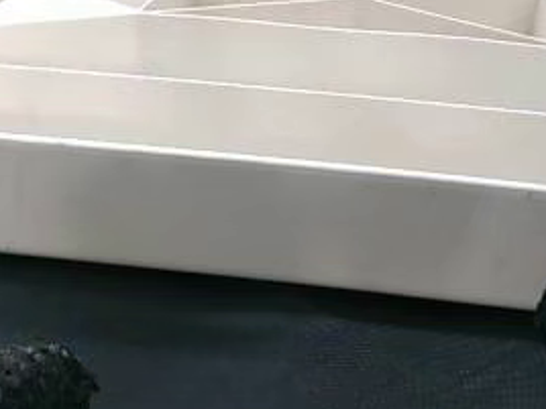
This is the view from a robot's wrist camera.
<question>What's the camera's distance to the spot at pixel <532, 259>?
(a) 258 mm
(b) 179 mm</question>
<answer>b</answer>
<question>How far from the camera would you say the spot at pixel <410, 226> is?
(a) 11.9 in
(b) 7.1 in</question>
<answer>b</answer>
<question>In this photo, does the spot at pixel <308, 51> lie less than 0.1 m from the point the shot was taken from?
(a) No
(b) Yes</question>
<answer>a</answer>
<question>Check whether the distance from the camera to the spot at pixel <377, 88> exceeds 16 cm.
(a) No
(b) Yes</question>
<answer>b</answer>
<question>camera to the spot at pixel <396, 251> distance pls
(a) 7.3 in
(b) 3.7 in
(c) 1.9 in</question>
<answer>a</answer>
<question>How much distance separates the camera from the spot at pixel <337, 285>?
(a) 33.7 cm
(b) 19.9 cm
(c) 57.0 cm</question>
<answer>b</answer>
